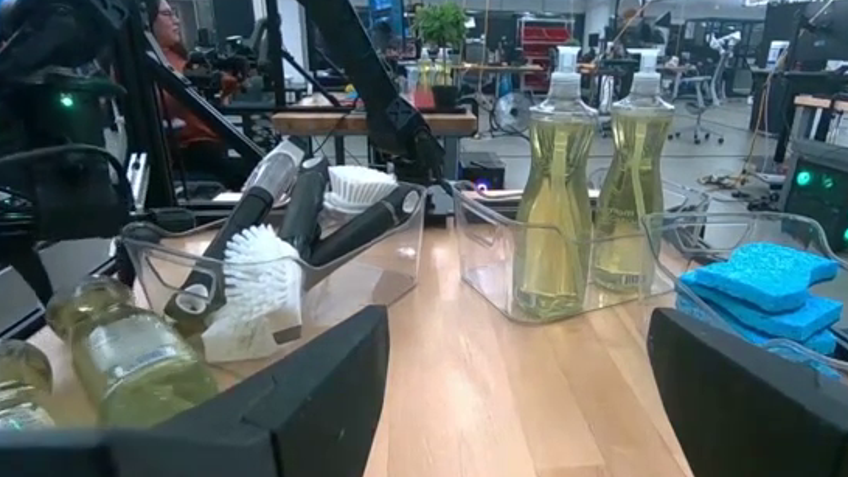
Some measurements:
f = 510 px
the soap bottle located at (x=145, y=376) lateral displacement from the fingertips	20.0 cm to the left
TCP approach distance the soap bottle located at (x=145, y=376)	15.0 cm
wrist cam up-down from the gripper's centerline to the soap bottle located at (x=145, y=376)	11.2 cm down
